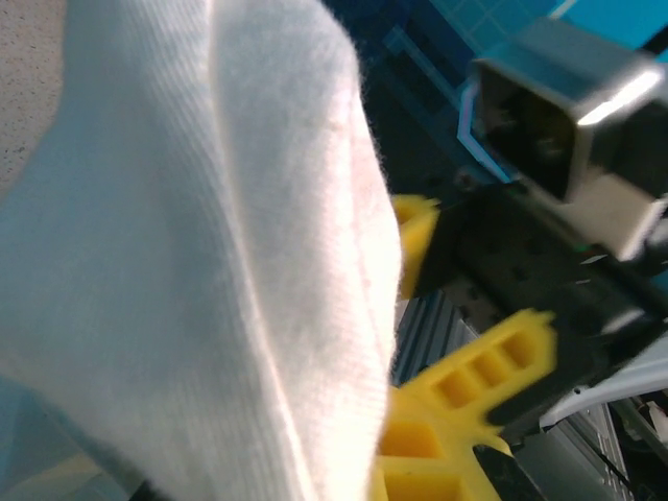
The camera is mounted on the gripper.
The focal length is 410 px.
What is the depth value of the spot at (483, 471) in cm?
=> 5.7 cm
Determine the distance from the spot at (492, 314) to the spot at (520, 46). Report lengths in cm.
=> 10.8 cm
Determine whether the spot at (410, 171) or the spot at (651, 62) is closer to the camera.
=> the spot at (651, 62)
